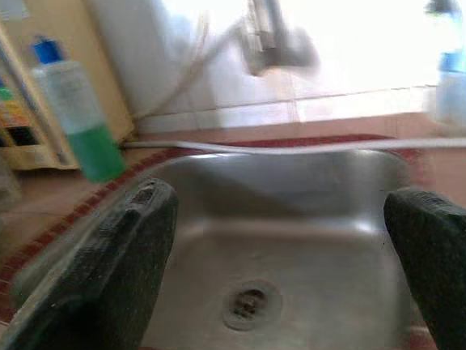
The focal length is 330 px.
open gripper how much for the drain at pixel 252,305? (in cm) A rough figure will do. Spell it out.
Eight centimetres.

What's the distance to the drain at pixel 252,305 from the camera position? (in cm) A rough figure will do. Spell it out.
Forty-three centimetres.

